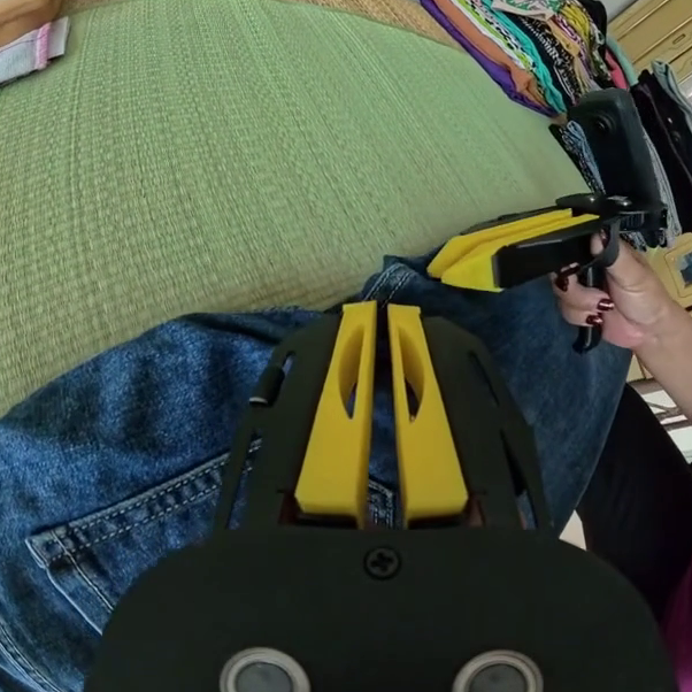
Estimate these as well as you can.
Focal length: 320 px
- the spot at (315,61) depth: 41.9 centimeters
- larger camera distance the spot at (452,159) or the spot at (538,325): the spot at (452,159)
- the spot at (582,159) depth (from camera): 82.7 centimeters
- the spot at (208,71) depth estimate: 32.5 centimeters
